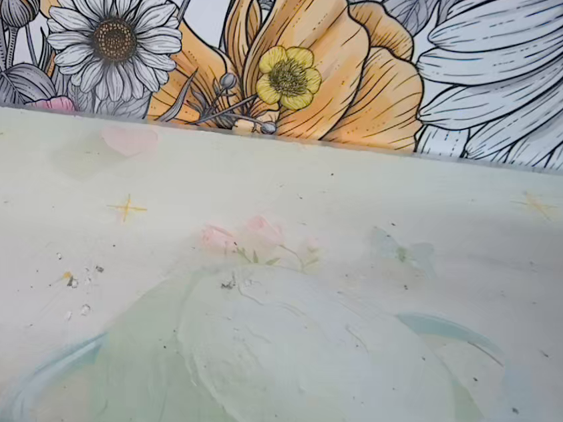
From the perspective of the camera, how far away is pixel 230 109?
0.464 m

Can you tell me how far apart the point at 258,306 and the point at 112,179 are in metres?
0.150

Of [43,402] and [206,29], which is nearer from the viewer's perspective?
[43,402]

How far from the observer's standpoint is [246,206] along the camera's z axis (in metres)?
0.352

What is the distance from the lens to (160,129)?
411 mm

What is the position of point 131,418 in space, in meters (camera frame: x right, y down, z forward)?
(-0.070, 0.093, 0.203)

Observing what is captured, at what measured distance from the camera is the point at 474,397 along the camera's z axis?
277 millimetres

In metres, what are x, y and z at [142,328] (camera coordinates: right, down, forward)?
(-0.077, 0.062, 0.243)

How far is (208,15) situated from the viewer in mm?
408

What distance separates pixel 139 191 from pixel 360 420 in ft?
0.665

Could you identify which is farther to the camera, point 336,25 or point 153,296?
point 336,25

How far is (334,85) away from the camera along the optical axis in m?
0.464

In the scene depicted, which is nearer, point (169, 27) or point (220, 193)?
point (220, 193)

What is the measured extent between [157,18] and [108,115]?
0.104 metres

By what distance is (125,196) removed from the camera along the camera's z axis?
1.066ft

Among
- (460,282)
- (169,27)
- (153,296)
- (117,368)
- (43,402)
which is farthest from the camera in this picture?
(169,27)

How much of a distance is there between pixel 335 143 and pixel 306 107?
0.158ft

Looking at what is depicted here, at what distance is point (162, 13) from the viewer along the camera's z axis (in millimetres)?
400

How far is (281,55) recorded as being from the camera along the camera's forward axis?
0.440 meters

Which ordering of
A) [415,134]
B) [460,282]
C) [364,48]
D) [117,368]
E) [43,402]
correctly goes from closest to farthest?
[43,402] → [117,368] → [460,282] → [364,48] → [415,134]

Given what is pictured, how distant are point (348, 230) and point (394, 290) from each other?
0.177ft

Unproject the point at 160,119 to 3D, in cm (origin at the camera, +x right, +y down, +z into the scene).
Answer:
(-12.6, -9.0, 45.9)

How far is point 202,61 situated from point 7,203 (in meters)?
0.228
